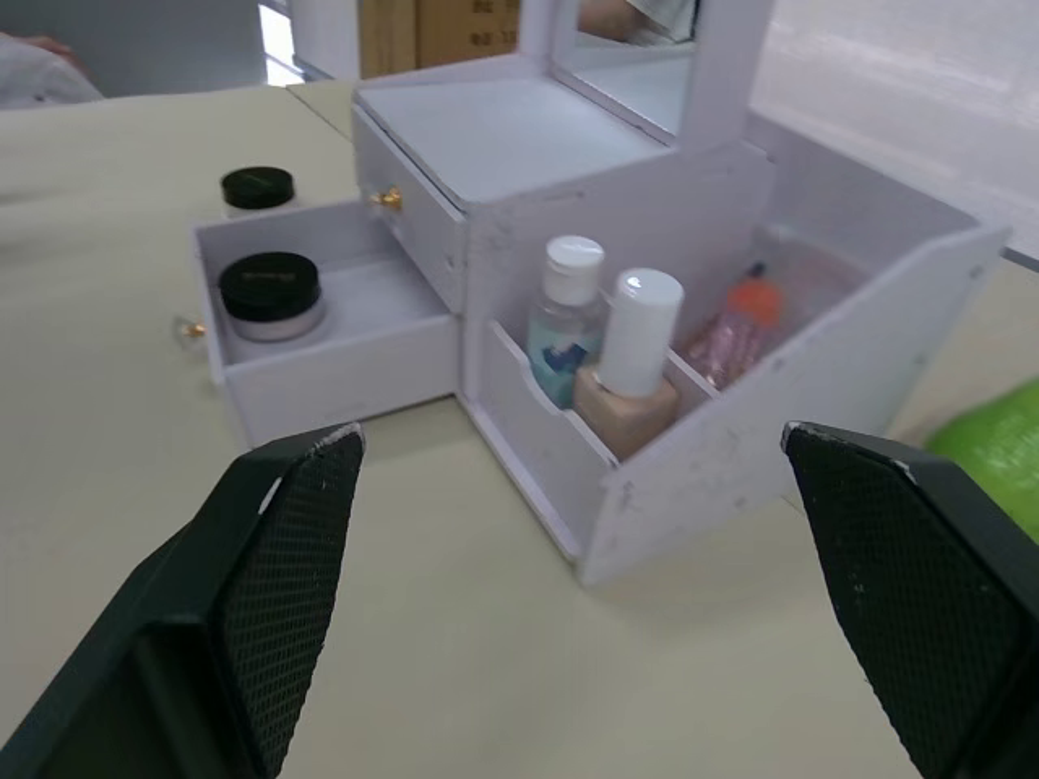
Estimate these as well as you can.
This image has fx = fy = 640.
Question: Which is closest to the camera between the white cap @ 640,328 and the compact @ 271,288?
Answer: It's the white cap.

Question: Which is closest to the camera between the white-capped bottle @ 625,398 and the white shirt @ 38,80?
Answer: It's the white-capped bottle.

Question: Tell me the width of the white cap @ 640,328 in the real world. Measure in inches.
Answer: It's about 0.9 in across.

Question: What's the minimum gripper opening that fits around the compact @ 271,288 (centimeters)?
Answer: 4.9 cm or so.

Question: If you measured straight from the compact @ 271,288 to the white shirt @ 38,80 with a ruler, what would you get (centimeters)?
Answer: ~94.9 cm

